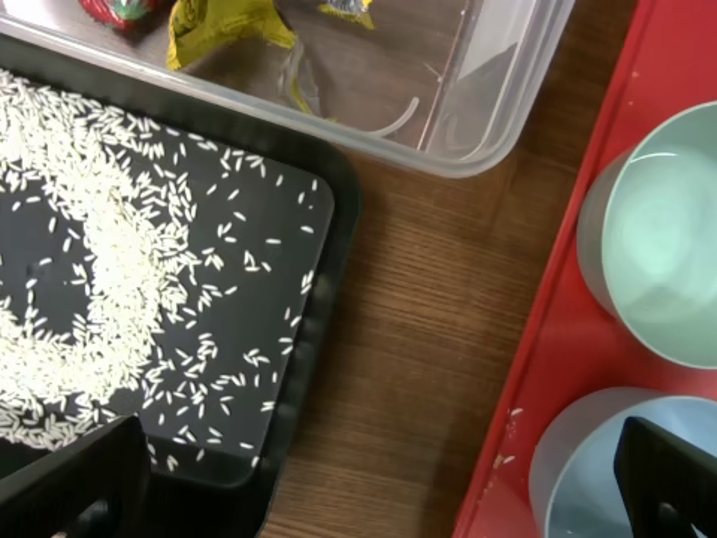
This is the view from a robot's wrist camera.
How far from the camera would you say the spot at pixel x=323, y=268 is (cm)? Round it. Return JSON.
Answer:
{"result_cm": 24}
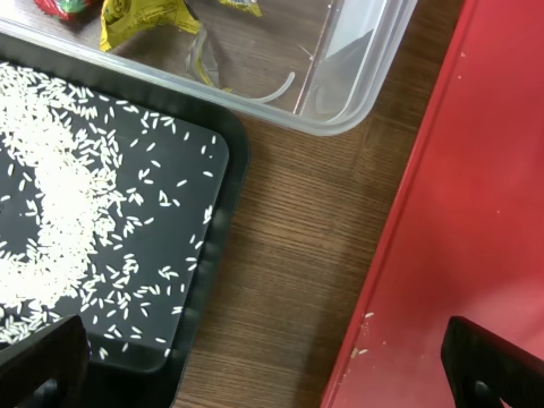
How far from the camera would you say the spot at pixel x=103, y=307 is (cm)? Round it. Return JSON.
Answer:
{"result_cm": 23}
